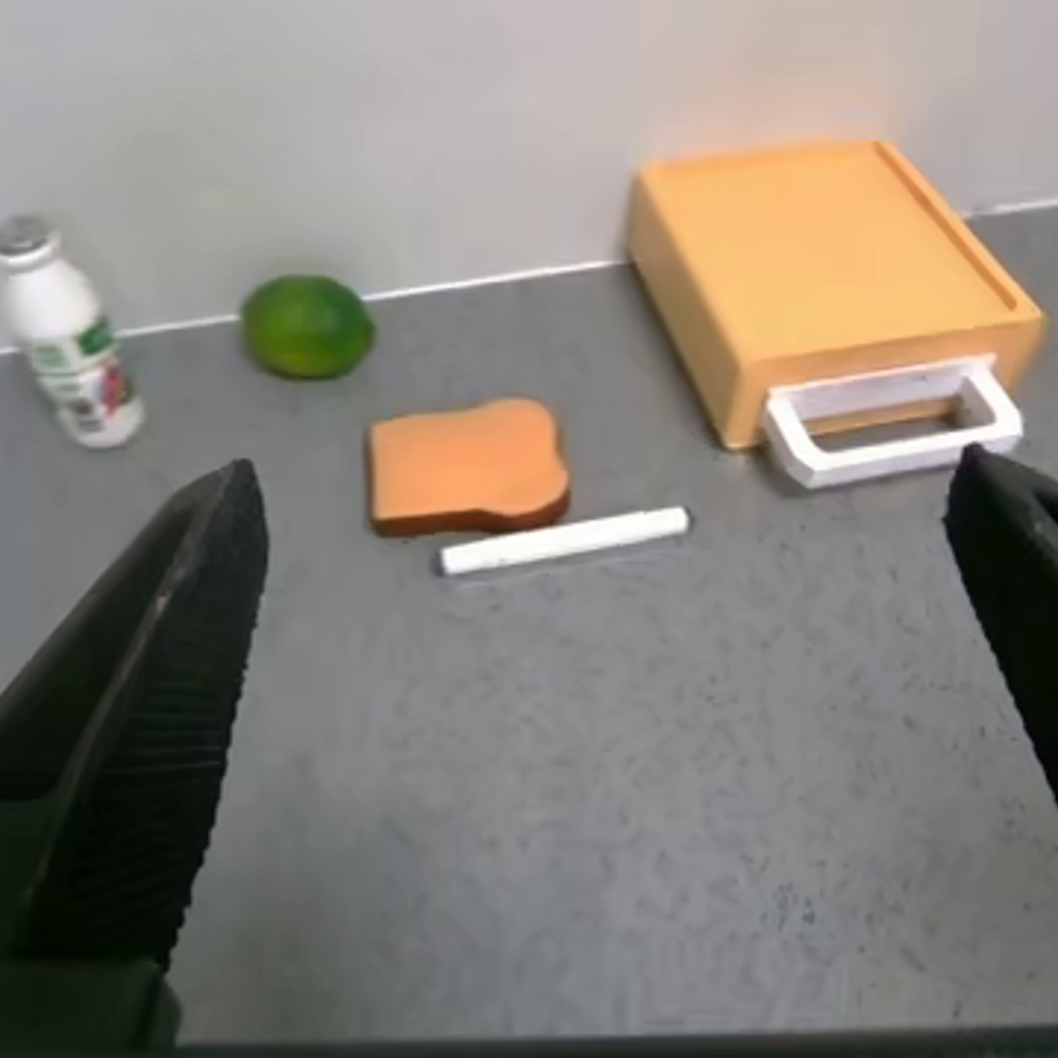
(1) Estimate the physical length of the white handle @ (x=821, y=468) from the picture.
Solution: It's about 15 cm long.
